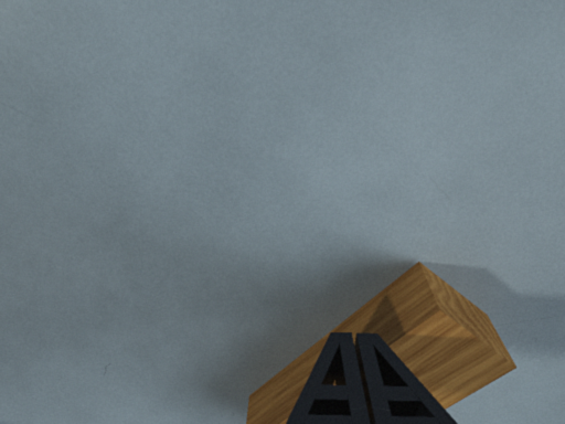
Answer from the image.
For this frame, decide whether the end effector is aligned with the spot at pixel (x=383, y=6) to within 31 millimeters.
Nope.
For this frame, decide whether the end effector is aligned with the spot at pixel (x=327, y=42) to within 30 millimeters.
Nope.
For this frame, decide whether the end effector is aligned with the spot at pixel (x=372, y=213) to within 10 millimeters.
Nope.
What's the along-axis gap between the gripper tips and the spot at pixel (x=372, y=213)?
In the pointing direction, the distance still to close between the jaws and the spot at pixel (x=372, y=213) is 18 millimeters.
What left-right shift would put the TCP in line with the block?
Centering the tool tip on the block calls for a sideways translation of 15 millimeters to the right.
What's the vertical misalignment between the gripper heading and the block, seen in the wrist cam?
Aligning the fingers with the block, as seen in the wrist camera, takes a vertical move of 6 millimeters up.
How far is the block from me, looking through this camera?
In camera coordinates, the block has a depth of 94 millimeters.
